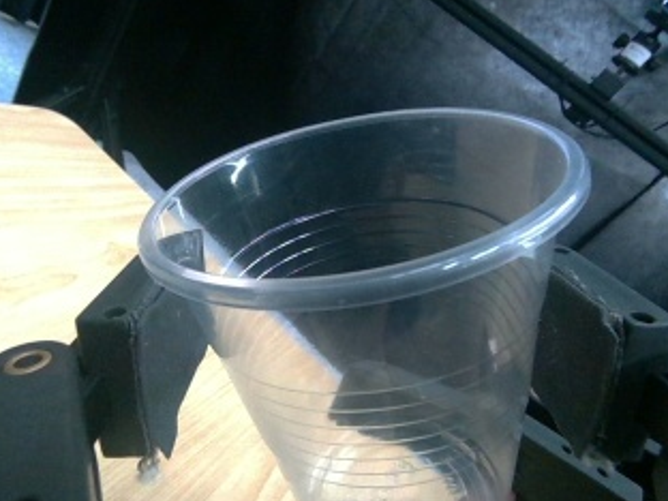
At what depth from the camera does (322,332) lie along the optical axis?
0.212 ft

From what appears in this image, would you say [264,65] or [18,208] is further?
[264,65]

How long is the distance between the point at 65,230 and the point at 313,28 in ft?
3.240

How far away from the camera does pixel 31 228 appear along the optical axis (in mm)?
288

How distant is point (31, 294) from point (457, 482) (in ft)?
0.830

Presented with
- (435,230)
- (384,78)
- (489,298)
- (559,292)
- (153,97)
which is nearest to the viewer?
(489,298)

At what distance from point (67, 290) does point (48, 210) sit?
0.076 m

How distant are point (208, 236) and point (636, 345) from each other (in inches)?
3.34

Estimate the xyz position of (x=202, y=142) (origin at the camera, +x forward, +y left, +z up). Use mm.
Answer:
(1293, 372, 305)

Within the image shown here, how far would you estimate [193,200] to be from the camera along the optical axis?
10.3 cm

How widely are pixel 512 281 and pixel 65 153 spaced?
1.338ft

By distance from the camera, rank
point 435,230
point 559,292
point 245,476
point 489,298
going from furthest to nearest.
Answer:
point 245,476 → point 435,230 → point 559,292 → point 489,298

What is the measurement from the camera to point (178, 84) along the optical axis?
50.87 inches

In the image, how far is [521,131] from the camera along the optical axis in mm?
92

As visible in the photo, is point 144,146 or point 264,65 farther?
point 144,146

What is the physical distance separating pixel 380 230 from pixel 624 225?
0.936 meters

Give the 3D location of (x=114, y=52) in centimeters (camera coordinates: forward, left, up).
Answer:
(119.3, 58.0, 52.3)

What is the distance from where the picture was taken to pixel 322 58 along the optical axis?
3.729 feet

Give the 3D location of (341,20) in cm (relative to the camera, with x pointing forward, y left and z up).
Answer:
(110.4, -1.7, 54.7)

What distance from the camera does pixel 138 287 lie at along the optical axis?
80 millimetres

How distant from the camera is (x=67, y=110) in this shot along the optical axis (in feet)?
4.002

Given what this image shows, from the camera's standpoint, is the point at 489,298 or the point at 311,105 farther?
the point at 311,105

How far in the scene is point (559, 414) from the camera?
8.8 centimetres
